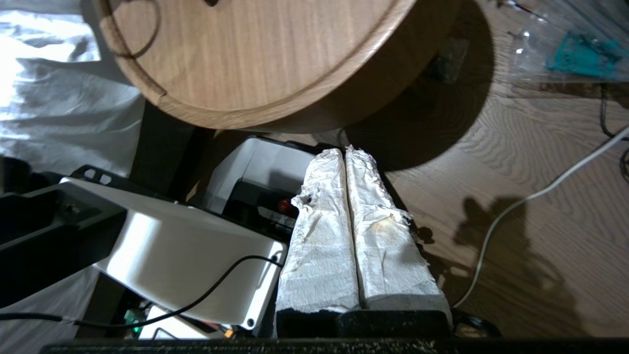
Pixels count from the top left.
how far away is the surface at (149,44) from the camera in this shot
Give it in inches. About 13.6 in.
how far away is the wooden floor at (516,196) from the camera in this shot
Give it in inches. About 28.9 in.
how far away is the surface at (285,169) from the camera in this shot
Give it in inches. About 26.4 in.
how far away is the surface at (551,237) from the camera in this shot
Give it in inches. About 28.1 in.
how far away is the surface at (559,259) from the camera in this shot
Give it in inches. About 28.0 in.
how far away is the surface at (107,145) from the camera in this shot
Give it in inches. About 27.0 in.
